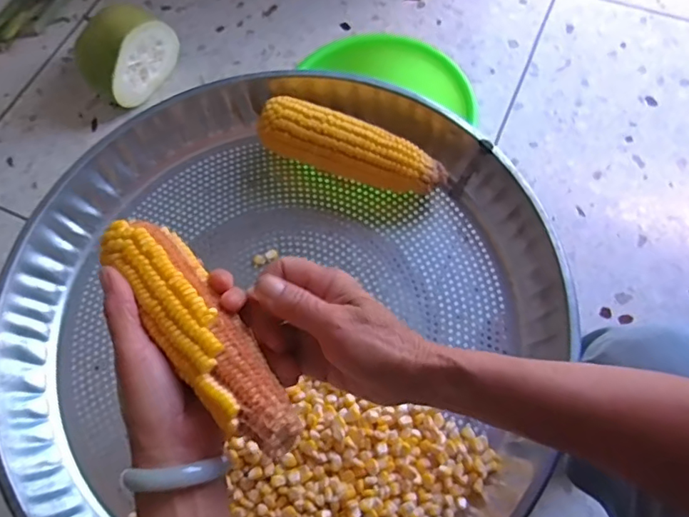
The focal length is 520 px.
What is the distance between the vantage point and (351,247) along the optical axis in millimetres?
528

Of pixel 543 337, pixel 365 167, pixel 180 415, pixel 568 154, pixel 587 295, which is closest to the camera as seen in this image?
pixel 180 415

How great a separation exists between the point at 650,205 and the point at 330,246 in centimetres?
68.0

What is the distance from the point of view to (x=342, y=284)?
1.107 feet

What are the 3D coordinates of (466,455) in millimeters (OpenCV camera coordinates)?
(103, 165, 437)

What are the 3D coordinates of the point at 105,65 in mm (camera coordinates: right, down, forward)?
(-439, -355, 958)

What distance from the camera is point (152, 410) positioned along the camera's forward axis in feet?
0.98

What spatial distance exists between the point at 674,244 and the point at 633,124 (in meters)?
0.25

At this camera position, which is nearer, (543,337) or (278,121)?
(543,337)

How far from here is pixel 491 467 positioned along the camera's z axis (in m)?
0.44

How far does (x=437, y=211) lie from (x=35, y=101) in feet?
3.02

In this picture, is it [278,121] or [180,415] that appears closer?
[180,415]

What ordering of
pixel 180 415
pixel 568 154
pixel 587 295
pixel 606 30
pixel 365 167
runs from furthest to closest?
pixel 606 30 > pixel 568 154 > pixel 587 295 > pixel 365 167 > pixel 180 415

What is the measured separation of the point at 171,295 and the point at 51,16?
3.716 ft

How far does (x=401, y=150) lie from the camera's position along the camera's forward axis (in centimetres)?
50.8

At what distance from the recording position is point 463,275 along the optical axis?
516 millimetres

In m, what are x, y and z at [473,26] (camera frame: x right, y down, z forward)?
(0.272, -0.490, 1.099)

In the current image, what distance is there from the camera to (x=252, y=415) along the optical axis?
29.2 centimetres

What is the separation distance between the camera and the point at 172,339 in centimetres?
31.1

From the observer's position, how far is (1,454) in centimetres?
41.3

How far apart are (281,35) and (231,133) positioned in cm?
61.8

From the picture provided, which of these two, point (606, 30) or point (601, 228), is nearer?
point (601, 228)

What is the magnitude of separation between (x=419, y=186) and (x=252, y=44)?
29.60 inches
